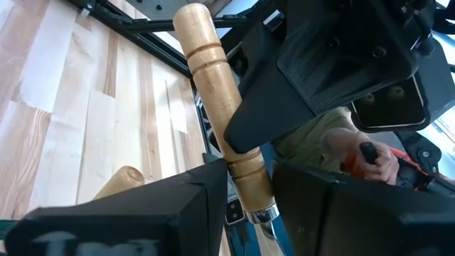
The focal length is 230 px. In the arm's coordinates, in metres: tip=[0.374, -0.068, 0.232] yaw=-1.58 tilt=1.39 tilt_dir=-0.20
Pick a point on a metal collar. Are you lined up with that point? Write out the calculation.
Metal collar: pixel (264, 215)
Going straight down, the gripper lands at: (250, 170)
Gap right in the picture ≈ 0.014 m
Gap up in the picture ≈ -0.016 m
Picture right, in the arm's axes = (cos(yaw), sin(yaw)) = (cos(-1.58), sin(-1.58)) = (-0.009, -1.000)
Picture up, in the arm's axes = (-sin(yaw), cos(yaw)) = (1.000, -0.009)
Move = gap right × picture right + gap up × picture up = 0.014 × (-0.009, -1.000) + (-0.016) × (1.000, -0.009) = (-0.016, -0.014) m
New position = tip + move = (0.374, -0.068) + (-0.016, -0.014) = (0.358, -0.082) m
Distance to move = √((-0.016)² + (-0.014)²) = 0.021 m
Lined up (within 0.02 m)? 0.021 ≥ 0.02, so no
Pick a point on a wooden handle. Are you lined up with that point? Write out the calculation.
Wooden handle: pixel (214, 79)
Going straight down, the gripper lands at: (250, 170)
Gap right in the picture ≈ -0.040 m
Gap up in the picture ≈ 0.014 m
Picture right, in the arm's axes = (cos(yaw), sin(yaw)) = (cos(-1.58), sin(-1.58)) = (-0.009, -1.000)
Picture up, in the arm's axes = (-sin(yaw), cos(yaw)) = (1.000, -0.009)
Move = gap right × picture right + gap up × picture up = -0.040 × (-0.009, -1.000) + 0.014 × (1.000, -0.009) = (0.014, 0.040) m
New position = tip + move = (0.374, -0.068) + (0.014, 0.040) = (0.388, -0.028) m
Distance to move = √(0.014² + 0.040²) = 0.042 m
Lined up (within 0.02 m)? 0.042 ≥ 0.02, so no
